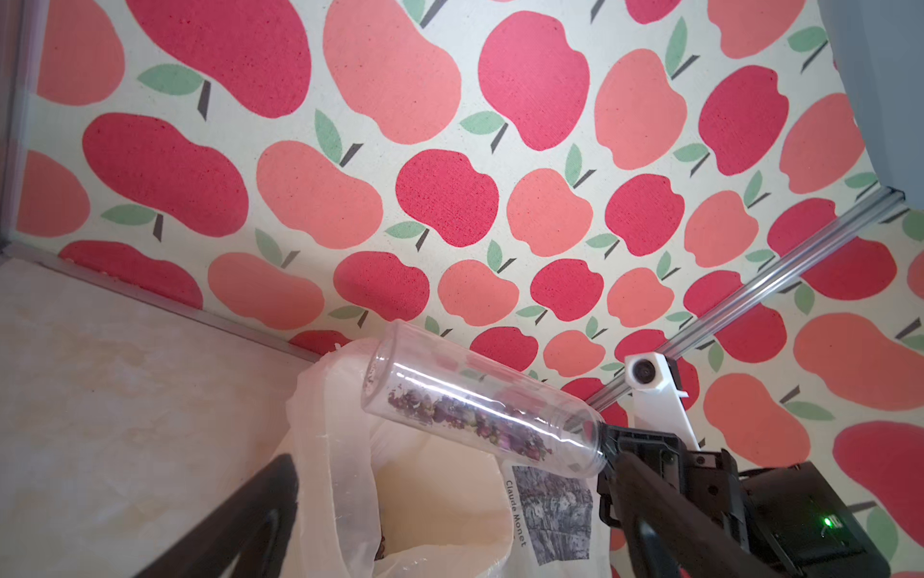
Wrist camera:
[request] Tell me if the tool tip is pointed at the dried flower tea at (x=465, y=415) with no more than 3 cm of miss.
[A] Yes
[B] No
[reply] B
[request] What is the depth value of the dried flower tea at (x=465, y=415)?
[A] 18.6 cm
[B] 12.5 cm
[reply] A
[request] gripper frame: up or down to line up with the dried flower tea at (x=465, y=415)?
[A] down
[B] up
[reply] A
